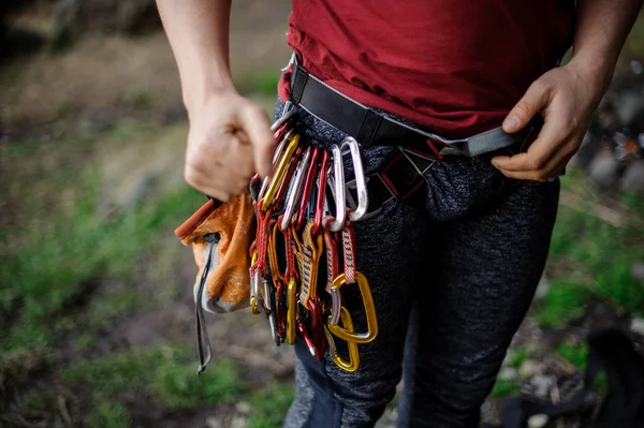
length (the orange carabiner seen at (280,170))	10 cm.
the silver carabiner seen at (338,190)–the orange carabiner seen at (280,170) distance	7 cm.
